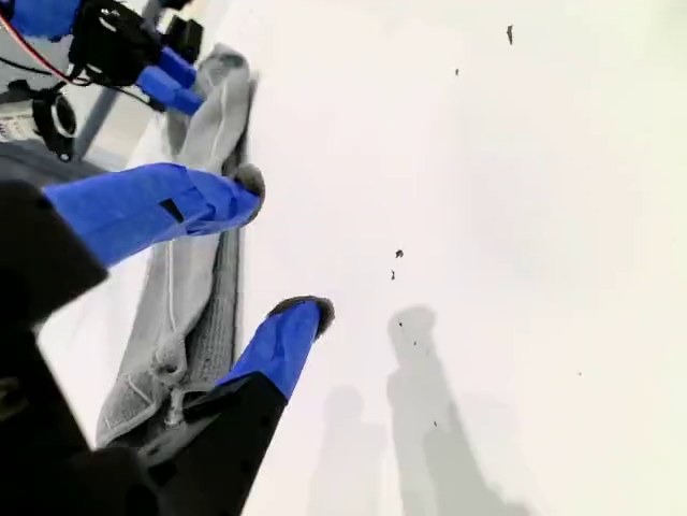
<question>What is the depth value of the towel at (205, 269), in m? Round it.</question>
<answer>0.26 m from the camera.</answer>
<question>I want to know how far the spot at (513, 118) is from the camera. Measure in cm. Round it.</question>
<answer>About 16 cm.</answer>
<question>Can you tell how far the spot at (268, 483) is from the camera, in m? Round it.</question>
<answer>It's about 0.20 m away.</answer>
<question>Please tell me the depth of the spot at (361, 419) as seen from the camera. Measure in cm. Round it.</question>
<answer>It's roughly 17 cm from the lens.</answer>
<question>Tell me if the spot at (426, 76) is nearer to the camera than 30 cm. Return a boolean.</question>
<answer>True</answer>
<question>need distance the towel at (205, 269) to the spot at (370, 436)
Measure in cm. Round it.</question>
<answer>About 14 cm, straight-line.</answer>
